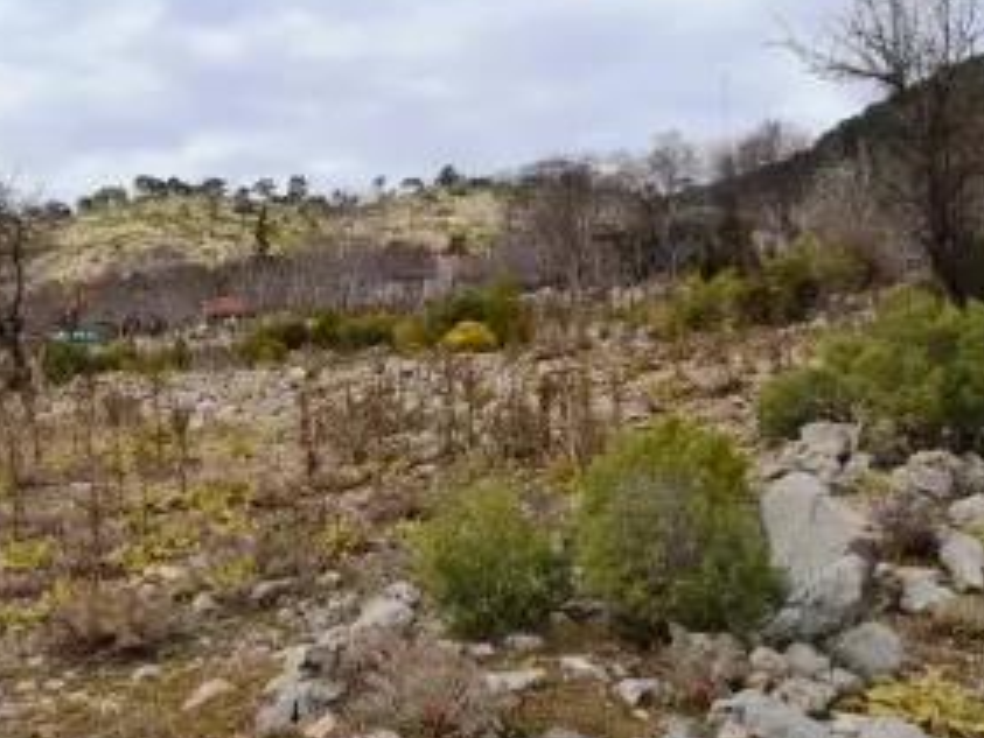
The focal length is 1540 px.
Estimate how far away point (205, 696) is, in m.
6.168
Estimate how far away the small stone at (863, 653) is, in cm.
611.9
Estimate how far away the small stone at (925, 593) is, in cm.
705.1
